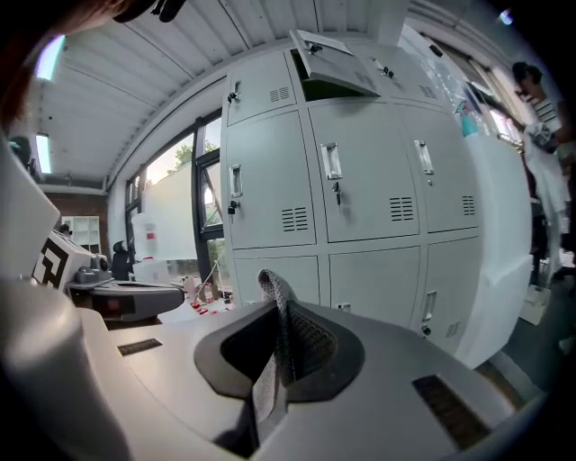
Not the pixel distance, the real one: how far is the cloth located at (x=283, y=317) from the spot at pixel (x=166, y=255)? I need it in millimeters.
I get 2154 millimeters.
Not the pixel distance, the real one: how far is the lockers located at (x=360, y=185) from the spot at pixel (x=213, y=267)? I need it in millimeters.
I get 1502 millimeters.
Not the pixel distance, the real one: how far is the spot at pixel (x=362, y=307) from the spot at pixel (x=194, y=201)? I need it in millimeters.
I get 1620 millimeters.
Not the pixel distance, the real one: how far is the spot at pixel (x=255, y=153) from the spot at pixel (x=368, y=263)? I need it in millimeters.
I get 459 millimeters.
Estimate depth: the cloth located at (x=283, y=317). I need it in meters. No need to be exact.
It's about 0.10 meters away.
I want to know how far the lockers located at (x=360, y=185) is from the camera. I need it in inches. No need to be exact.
Maybe 13 inches.
